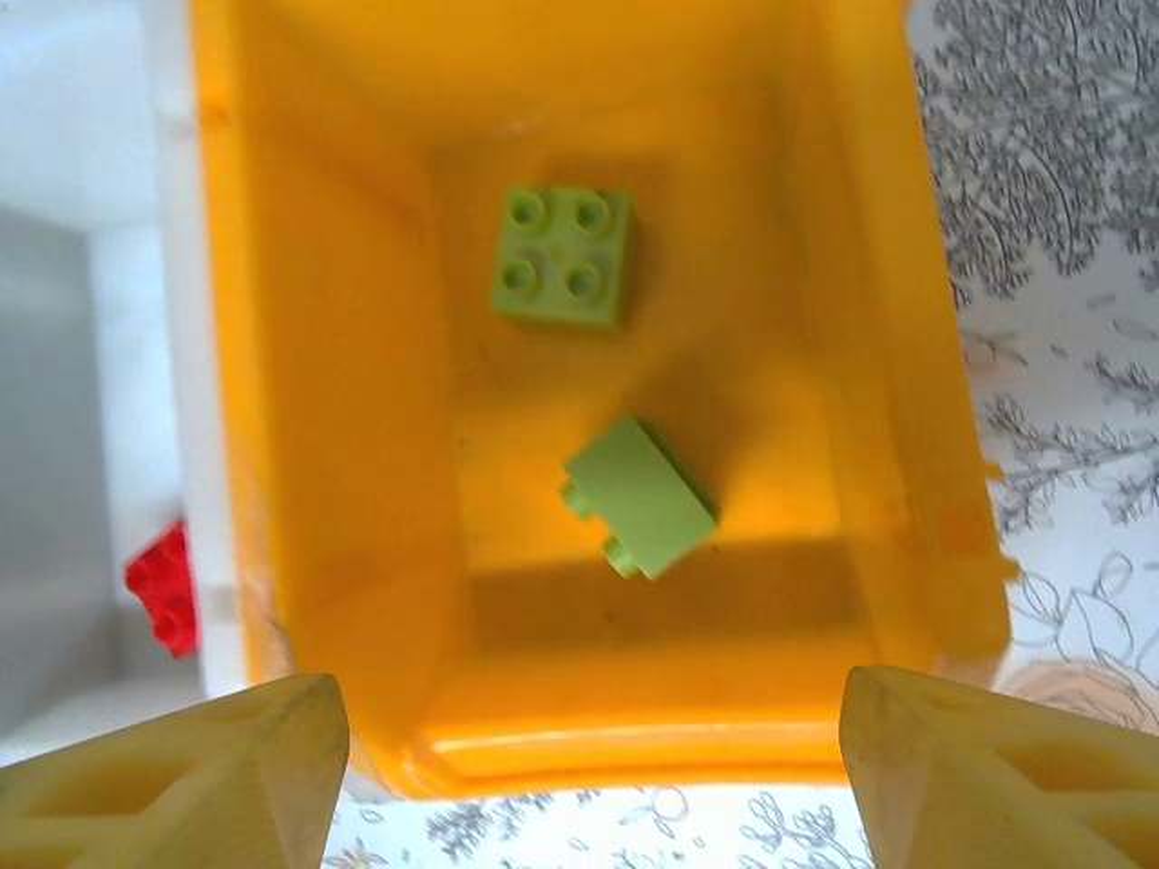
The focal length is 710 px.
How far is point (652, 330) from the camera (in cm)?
18.5
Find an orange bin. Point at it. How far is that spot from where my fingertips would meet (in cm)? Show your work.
Where the fingertips would meet: pixel (593, 703), depth ≈ 9.3 cm
Orange bin: pixel (326, 453), depth ≈ 14.2 cm
Forward = object depth - fingertip depth = 14.2 - 9.3 = 4.9 cm
Right of the fingertips ≈ -5.3 cm
Down from the fingertips ≈ -3.2 cm
Total distance = √(forward² + right² + down²) = √(4.9² + (-5.3)² + (-3.2)²) = 7.9 cm
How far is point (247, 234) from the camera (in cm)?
12.6
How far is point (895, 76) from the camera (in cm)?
10.3
